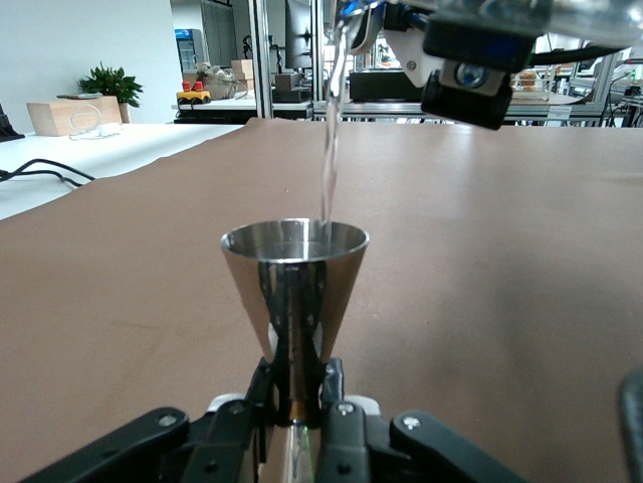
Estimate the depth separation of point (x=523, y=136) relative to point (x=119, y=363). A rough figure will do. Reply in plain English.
The additional distance from the camera to point (x=523, y=136), beyond point (x=119, y=363), is 695 mm.
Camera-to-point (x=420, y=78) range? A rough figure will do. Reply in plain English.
The camera is separated from point (x=420, y=78) by 265 mm.
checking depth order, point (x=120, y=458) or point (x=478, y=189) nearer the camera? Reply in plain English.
Between point (x=120, y=458) and point (x=478, y=189), the one closer to the camera is point (x=120, y=458).
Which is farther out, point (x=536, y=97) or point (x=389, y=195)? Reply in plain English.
From the camera's viewpoint, the farther of point (x=536, y=97) and point (x=389, y=195) is point (x=536, y=97).
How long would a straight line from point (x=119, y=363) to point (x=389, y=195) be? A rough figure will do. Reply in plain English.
Measured in 3D, the distance from point (x=119, y=363) to point (x=389, y=195) is 401 mm.
